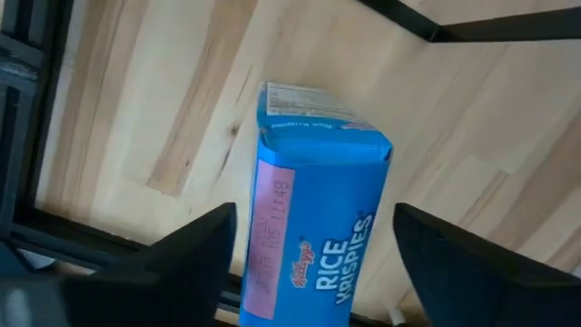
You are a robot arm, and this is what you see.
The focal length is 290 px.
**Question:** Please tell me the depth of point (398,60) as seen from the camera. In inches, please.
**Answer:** Looks like 7.5 in.

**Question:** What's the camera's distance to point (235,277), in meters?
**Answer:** The camera is 0.248 m from point (235,277).

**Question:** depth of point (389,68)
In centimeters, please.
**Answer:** Its depth is about 19.2 cm.

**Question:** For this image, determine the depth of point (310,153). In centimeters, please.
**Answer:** Point (310,153) sits about 7.8 cm away.

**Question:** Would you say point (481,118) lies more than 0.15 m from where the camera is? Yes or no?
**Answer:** yes

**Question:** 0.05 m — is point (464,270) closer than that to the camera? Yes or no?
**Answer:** no

